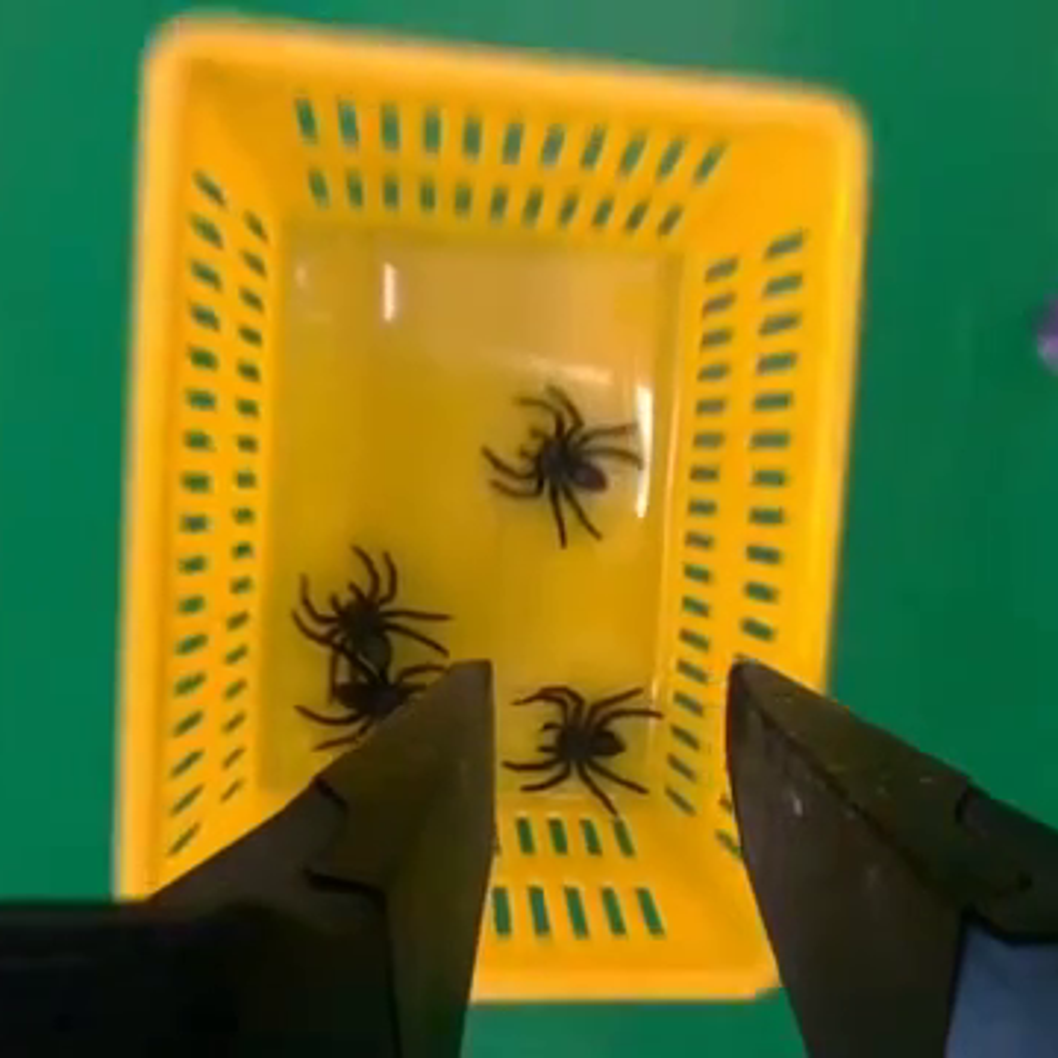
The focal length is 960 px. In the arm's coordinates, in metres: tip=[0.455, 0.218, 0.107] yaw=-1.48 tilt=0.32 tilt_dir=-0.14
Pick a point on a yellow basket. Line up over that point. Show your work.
Yellow basket: at (492, 501)
Where the gripper would land: (542, 607)
Gap right in the image ≈ -0.011 m
Gap up in the image ≈ 0.023 m
Image right, in the arm's axes = (cos(yaw), sin(yaw)) = (cos(-1.48), sin(-1.48)) = (0.091, -0.996)
Image up, in the arm's axes = (-sin(yaw), cos(yaw)) = (0.996, 0.091)
Move = gap right × image right + gap up × image up = -0.011 × (0.091, -0.996) + 0.023 × (0.996, 0.091) = (0.022, 0.013) m
Target = tip + move = (0.455, 0.218) + (0.022, 0.013) = (0.477, 0.231) m
Distance to move = √(0.022² + 0.013²) = 0.026 m
Already lined up (within 0.02 m)? 0.026 ≥ 0.02, so no
